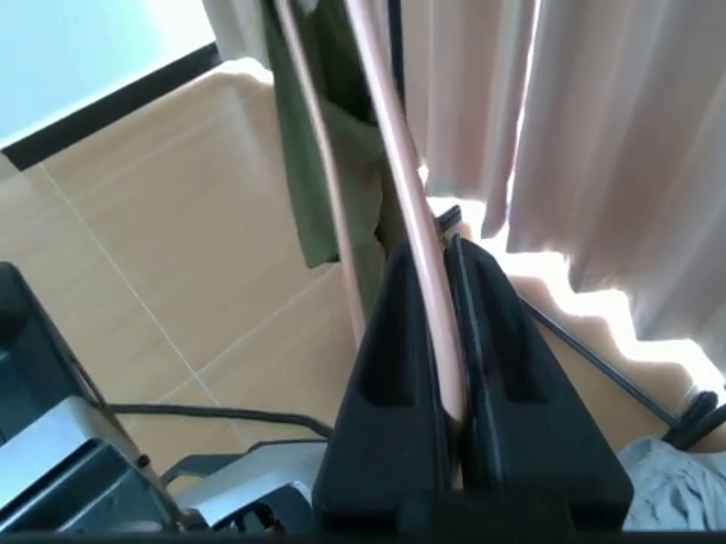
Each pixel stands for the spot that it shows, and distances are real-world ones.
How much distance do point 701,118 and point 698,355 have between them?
542mm

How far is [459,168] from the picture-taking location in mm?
1063

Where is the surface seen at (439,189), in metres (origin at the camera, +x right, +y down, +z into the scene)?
(0.183, -0.195, 1.156)

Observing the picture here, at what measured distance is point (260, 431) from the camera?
3.534ft

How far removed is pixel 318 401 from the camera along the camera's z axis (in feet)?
3.532

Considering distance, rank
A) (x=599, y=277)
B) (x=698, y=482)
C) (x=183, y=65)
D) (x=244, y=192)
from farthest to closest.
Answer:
1. (x=183, y=65)
2. (x=244, y=192)
3. (x=599, y=277)
4. (x=698, y=482)

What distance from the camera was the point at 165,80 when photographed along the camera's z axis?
1.786 meters

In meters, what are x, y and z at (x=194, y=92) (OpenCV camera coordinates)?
(-0.572, -0.612, 1.725)

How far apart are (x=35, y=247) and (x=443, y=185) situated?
120.4 centimetres

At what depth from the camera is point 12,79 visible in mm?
1582

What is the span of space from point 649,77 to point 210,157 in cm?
125.4

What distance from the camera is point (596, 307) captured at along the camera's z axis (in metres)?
1.042

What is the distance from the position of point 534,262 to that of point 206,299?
0.814 meters

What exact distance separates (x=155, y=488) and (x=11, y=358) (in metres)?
0.182

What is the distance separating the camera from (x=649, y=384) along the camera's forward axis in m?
0.957

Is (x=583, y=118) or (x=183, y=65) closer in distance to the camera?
(x=583, y=118)

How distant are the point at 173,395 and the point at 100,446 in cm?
80.2

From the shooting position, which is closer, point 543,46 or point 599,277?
point 543,46

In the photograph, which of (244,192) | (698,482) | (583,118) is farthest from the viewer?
(244,192)

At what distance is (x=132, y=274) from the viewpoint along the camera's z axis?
4.491ft

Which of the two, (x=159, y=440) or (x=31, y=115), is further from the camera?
(x=31, y=115)

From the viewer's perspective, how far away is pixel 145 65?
5.786 feet

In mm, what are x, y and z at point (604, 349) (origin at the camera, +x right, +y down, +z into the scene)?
(513, 166, 999)
